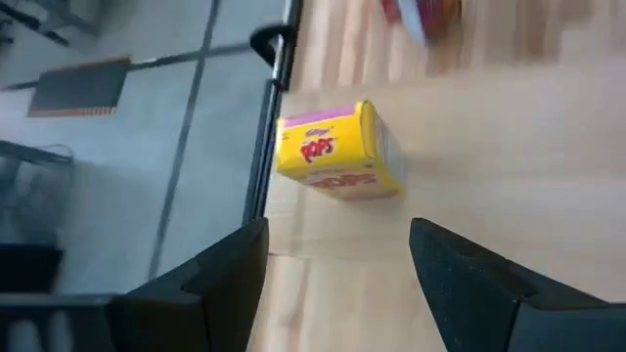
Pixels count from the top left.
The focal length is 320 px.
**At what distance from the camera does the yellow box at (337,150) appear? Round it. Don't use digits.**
twenty-one centimetres

